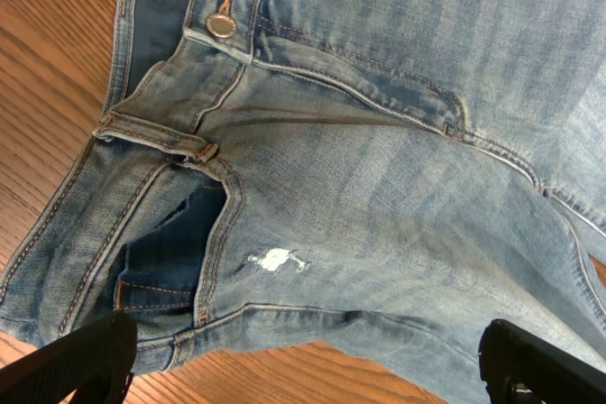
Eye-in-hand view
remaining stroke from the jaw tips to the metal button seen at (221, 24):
17.6 cm
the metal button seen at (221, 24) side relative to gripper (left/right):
Left
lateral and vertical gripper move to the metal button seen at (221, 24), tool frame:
5.4 cm to the left, then 7.3 cm up
